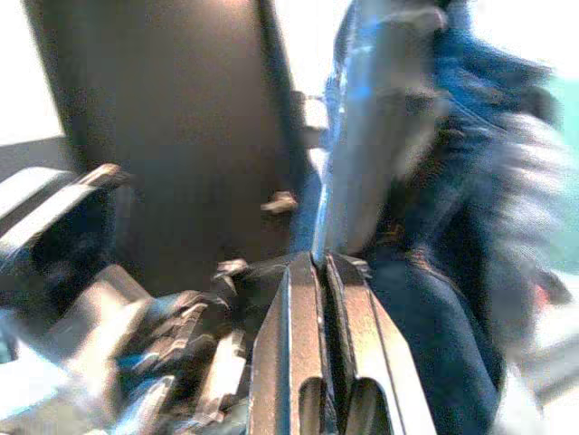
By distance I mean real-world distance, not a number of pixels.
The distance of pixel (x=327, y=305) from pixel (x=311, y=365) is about 2 cm.
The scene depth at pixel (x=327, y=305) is 9 cm.
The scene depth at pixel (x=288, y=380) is 6 cm.
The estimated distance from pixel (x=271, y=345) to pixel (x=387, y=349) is 2 cm.
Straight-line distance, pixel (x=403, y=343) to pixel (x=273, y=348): 3 cm.
